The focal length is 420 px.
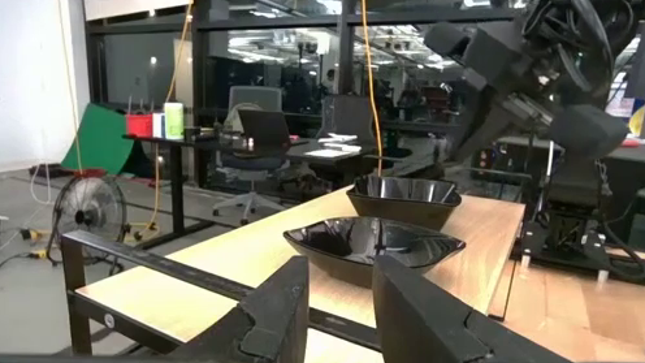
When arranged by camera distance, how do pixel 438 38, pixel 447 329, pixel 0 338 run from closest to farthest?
1. pixel 447 329
2. pixel 438 38
3. pixel 0 338

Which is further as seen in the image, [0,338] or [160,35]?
[160,35]

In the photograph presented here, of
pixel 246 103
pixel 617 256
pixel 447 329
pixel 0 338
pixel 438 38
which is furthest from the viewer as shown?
pixel 246 103

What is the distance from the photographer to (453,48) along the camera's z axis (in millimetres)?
414

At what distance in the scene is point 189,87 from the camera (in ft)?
13.606

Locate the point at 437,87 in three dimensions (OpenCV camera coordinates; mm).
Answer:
(1010, -823, 3797)

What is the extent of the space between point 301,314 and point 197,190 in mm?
4268

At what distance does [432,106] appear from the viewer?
12.559ft

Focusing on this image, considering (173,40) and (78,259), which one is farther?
(173,40)

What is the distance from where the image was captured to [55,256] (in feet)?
8.550

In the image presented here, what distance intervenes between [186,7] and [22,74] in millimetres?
1696

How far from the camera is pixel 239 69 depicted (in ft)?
13.843

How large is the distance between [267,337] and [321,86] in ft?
12.929

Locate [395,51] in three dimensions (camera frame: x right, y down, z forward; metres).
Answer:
(0.656, -1.168, 3.872)

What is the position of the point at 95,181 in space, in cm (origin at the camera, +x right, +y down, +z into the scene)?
(-138.0, 0.0, 249.1)

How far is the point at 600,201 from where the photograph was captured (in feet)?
2.106

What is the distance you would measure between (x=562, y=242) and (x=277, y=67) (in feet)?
12.117

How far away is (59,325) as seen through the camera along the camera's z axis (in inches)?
73.99

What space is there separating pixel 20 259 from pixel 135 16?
2894 mm

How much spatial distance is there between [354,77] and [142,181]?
2.436m

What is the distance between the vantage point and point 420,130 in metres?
3.708

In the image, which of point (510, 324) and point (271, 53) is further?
point (271, 53)

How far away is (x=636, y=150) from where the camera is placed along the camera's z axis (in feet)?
3.812
